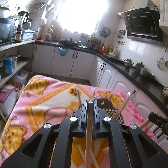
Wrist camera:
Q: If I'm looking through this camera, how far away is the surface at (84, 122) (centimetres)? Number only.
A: 7.5
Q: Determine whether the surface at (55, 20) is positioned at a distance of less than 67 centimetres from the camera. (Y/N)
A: N.
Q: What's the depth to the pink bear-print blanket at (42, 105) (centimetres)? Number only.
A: 38.3
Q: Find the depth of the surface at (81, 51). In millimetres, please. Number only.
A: 1526
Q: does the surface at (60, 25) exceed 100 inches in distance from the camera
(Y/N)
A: N.
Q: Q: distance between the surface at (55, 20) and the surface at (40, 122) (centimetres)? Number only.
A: 211.0
